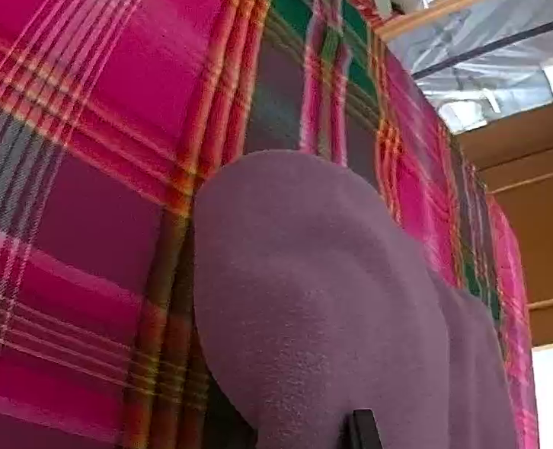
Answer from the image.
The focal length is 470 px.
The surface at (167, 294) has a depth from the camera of 12.7 centimeters.
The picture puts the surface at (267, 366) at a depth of 11.1 centimeters.
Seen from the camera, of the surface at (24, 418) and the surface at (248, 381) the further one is the surface at (248, 381).
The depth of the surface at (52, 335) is 9.8 centimeters.
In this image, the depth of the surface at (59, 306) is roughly 10.2 centimeters.
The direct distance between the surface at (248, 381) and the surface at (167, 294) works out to 3.4 centimeters.
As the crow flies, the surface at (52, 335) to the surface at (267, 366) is 5.3 centimeters.
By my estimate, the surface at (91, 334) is 10.6 centimeters from the camera.
